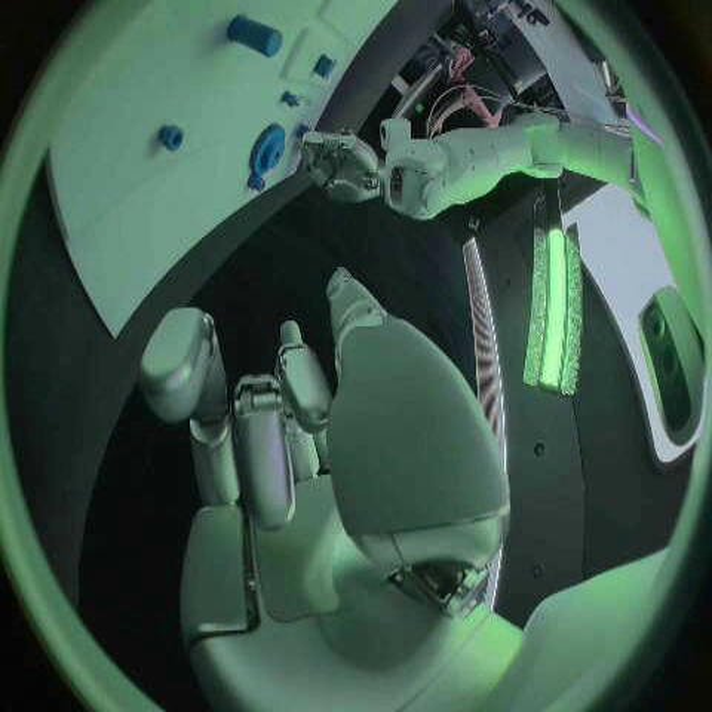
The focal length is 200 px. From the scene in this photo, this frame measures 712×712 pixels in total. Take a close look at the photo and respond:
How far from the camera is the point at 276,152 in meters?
0.20

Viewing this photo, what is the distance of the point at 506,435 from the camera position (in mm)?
1112

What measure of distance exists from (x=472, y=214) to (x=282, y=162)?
114.72 inches

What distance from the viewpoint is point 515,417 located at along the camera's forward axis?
111.0 cm

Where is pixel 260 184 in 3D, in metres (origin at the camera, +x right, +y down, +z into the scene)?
(-0.127, -0.195, 0.229)

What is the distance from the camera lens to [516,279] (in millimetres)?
1500

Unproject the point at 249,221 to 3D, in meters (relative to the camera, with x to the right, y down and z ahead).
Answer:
(-0.194, -0.209, 0.330)

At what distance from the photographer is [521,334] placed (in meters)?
1.30

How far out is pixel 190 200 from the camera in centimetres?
14.5

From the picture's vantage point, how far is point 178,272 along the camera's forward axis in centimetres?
20.1

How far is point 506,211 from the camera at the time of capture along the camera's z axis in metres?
1.85

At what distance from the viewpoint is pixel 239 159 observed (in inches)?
6.89

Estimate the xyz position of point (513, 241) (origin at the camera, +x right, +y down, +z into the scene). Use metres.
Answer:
(1.838, -1.028, 1.653)
